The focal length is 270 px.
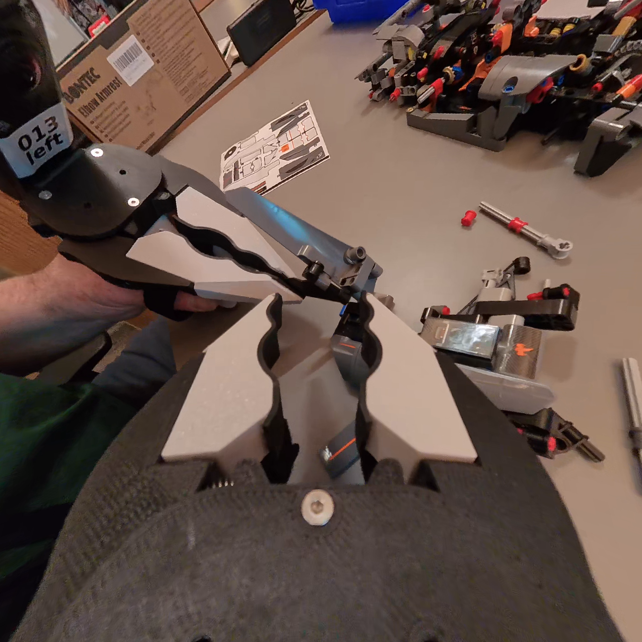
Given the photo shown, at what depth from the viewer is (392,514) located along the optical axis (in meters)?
0.05

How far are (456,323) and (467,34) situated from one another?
0.26 meters

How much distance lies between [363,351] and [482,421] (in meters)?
0.05

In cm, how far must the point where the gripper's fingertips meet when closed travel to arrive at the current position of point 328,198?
15.3

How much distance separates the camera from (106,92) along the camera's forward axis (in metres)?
0.46

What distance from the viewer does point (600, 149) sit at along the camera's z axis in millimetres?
153

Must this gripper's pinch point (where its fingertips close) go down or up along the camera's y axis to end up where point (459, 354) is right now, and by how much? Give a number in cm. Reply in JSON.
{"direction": "down", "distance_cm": 3.0}

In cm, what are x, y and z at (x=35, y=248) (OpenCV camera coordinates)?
(-51.8, -13.2, 48.9)

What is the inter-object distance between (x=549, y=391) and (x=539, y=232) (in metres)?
0.11

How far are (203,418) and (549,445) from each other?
0.12 m

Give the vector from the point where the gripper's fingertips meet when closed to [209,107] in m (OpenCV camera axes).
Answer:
(-0.221, -0.408, 0.380)

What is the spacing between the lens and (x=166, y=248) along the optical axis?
0.16 metres

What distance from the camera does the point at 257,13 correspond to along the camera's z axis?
0.48 m

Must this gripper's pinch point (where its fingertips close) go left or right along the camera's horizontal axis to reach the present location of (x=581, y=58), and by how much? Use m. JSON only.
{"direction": "right", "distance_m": 0.161}

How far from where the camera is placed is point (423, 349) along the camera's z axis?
9.4cm

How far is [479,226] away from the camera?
184 millimetres

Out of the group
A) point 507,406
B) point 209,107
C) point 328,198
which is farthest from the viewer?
point 209,107

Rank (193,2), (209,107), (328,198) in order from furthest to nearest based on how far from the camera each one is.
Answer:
(193,2) > (209,107) > (328,198)

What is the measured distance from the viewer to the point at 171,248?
0.16 metres

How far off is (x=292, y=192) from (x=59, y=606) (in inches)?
12.23

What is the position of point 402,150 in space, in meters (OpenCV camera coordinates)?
(0.075, -0.159, 0.251)

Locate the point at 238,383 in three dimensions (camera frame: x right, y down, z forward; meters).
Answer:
(-0.024, 0.018, 0.080)

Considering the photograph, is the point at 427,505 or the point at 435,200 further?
the point at 435,200

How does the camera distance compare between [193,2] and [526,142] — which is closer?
[526,142]

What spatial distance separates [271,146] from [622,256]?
371mm

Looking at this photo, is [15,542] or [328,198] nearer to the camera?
[15,542]

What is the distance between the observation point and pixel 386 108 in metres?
0.29
